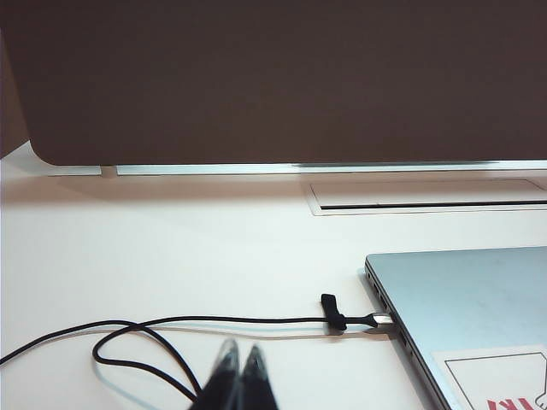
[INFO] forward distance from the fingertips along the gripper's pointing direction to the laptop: 18cm
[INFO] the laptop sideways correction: right by 16cm
